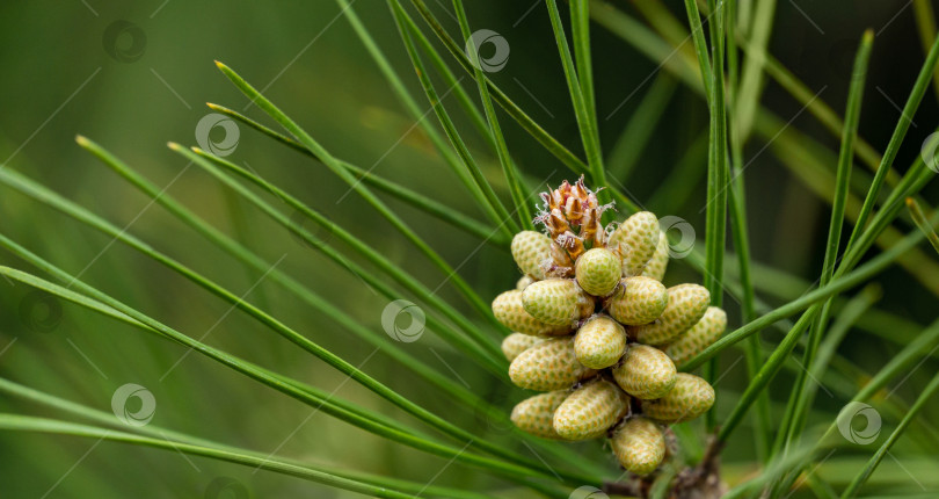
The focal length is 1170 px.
### depth from camera for the cluster of pine cones
Use cm. Leave out the unit.
18.4

### Quick one: depth of the yellow-green male cone located at 590,411? Use cm. Leave out the unit.
18.6

### How far away does the spot at pixel 545,359 sit from the point where this was shot? Use cm. Leave out the unit.
19.1

### Would the spot at pixel 573,243 be more than 30 centimetres from the camera in this shot?
no

### What is the depth value of the spot at pixel 599,398? Use cm. Leave out the unit.
19.0

### How far is the yellow-green male cone located at 590,411 located from the cluster of pine cones located at 604,331? Use cm. Leave out the unit.
1.3

### At what distance from the camera does the spot at pixel 576,298 appear? Use cm. Leave out the unit.
19.0

### What's the 3D distance the spot at pixel 576,298 to the spot at pixel 545,359? Use cm. Leave out the unit.
1.1

